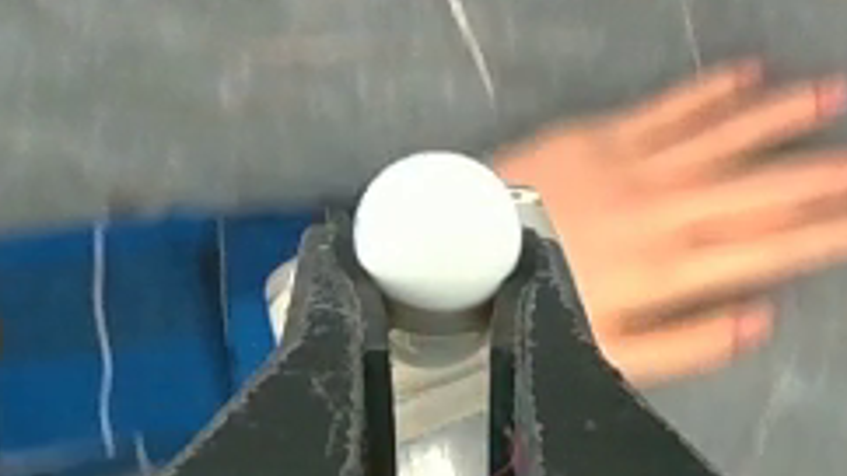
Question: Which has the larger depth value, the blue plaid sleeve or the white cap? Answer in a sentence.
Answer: Of the blue plaid sleeve and the white cap, the one with the larger depth is the blue plaid sleeve.

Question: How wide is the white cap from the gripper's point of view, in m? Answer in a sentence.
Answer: The white cap is approximately 0.016 m in width.

